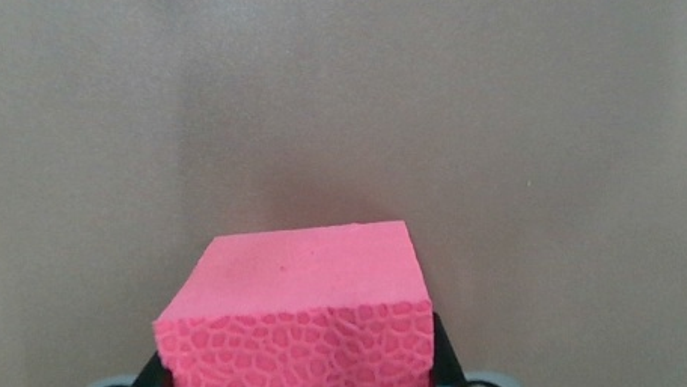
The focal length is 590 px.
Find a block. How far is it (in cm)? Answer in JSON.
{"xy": [293, 338], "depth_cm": 12.0}
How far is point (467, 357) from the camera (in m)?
0.19
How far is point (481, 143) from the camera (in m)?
0.18
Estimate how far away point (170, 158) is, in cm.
18.0
